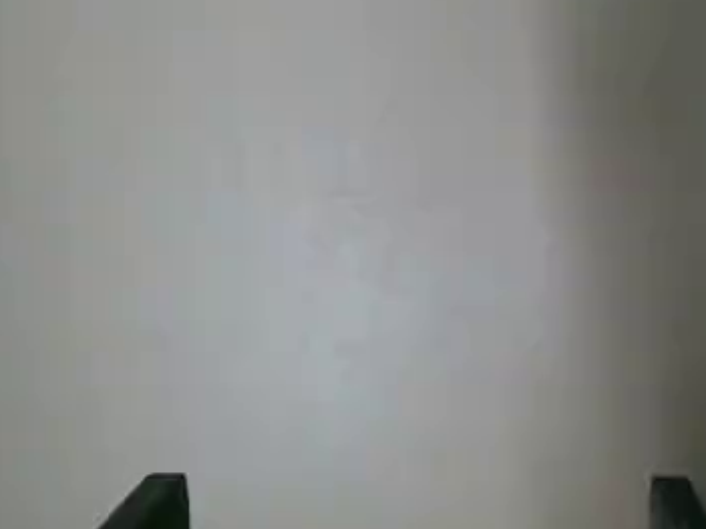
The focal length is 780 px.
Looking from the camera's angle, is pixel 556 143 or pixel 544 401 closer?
pixel 556 143

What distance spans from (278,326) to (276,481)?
0.438ft

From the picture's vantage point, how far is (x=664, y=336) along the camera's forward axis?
23.31 inches

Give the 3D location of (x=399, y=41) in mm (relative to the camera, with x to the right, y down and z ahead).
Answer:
(35, -166, 574)

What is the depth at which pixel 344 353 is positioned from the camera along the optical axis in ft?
2.076

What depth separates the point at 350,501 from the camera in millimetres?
661

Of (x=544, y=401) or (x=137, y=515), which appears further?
(x=544, y=401)

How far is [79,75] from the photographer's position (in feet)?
2.017

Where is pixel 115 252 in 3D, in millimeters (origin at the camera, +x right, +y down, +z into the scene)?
(-183, -10, 642)

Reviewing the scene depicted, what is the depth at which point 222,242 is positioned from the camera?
2.059 ft

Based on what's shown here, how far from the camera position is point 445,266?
606 mm

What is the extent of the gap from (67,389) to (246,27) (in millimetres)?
326

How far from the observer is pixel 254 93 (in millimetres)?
598

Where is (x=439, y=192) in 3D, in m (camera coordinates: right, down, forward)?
(0.067, -0.056, 0.594)

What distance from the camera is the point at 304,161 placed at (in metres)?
0.604

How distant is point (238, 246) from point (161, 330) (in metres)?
0.094

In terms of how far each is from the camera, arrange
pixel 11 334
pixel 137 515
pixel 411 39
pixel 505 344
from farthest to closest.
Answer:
pixel 11 334 → pixel 505 344 → pixel 411 39 → pixel 137 515

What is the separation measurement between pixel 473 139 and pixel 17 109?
1.139ft

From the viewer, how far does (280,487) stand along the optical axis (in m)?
0.667

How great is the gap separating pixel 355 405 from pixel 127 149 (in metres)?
0.266

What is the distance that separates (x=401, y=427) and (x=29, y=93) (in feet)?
1.265

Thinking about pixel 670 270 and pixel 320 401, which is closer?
pixel 670 270

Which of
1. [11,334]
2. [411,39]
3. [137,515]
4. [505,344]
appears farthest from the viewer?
[11,334]
